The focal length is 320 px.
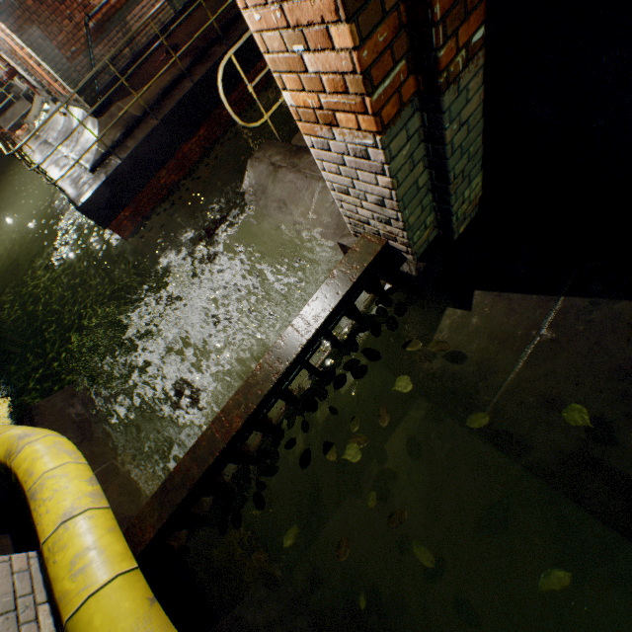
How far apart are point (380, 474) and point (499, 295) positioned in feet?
5.33

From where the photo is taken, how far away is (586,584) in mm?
1766

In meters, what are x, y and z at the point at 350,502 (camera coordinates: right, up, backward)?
(0.26, -1.43, -2.43)

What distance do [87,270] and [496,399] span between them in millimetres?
20817

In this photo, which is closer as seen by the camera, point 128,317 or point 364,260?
point 364,260

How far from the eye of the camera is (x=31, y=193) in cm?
2475

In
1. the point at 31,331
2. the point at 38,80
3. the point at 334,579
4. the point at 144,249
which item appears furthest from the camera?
the point at 31,331

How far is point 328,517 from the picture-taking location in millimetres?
2445

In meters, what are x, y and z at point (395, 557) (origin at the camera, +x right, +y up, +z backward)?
(0.55, -1.66, -2.17)

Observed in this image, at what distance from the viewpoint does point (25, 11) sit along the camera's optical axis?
6750mm

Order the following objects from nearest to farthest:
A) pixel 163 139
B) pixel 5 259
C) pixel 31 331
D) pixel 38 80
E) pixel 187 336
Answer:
1. pixel 187 336
2. pixel 163 139
3. pixel 38 80
4. pixel 31 331
5. pixel 5 259

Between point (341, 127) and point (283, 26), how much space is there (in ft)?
1.62

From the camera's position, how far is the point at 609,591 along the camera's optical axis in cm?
172

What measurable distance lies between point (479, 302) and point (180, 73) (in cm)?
938

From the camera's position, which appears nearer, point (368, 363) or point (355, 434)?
point (355, 434)

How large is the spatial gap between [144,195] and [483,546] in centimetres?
909

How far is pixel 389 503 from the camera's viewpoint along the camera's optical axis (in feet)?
7.61

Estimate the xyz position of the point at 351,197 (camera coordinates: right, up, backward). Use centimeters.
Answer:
(25, 85, -227)

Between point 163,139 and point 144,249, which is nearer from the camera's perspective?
point 163,139

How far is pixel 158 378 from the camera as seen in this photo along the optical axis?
3.81 meters

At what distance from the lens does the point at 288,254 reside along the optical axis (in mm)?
3678

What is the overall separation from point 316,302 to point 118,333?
14055mm

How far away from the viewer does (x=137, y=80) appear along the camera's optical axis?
825cm
